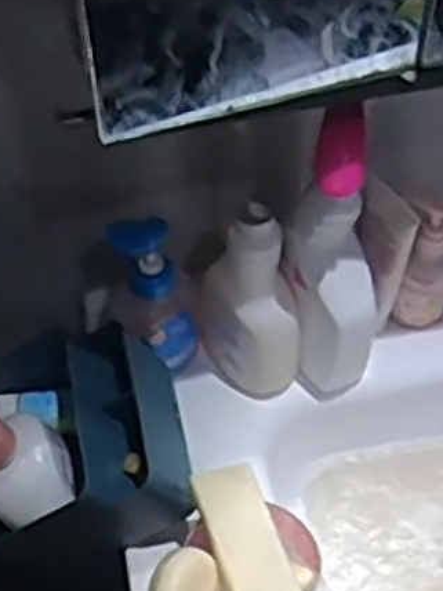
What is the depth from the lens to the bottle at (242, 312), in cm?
77.8
